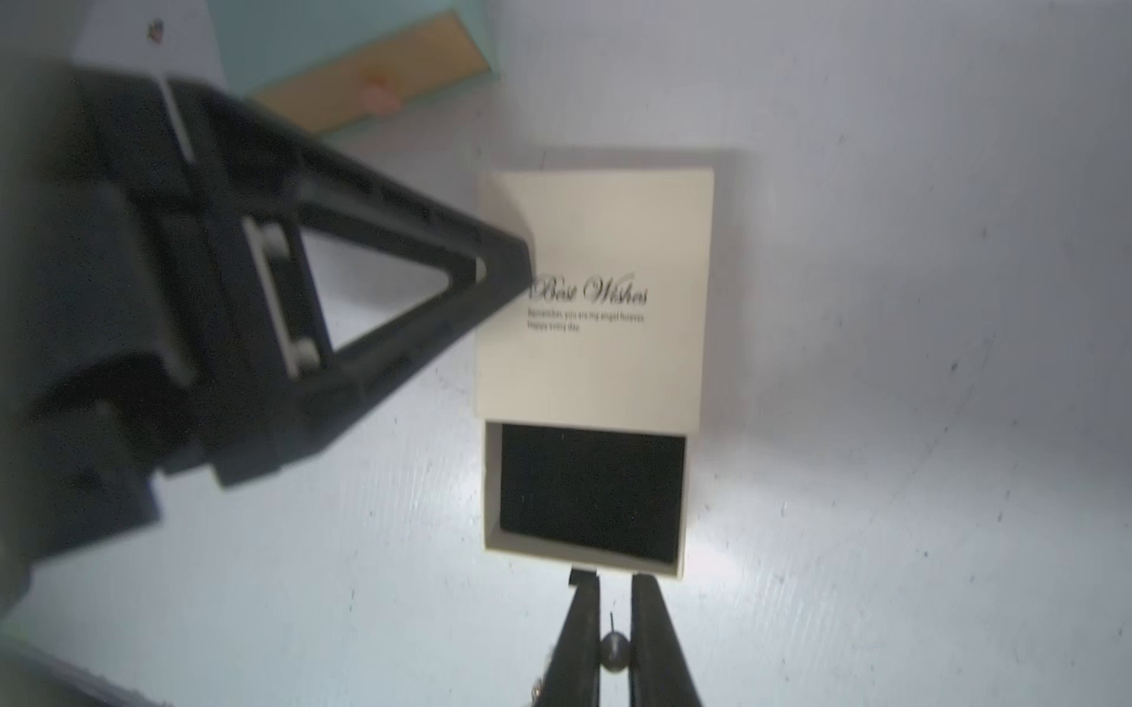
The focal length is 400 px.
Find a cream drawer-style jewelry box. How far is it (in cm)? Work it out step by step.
Position in the image: (594, 293)
Edge pixels: (576, 564), (601, 170)
Apparent size = √((601 - 576)² + (564 - 170)²) = 395 px
Actual size ≈ 13.1 cm
Depth = focal length · actual size / apparent size = 400 · 13.1 / 395 = 13.3 cm
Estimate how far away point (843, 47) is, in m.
0.14
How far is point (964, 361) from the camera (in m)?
0.14
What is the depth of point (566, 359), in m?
0.13
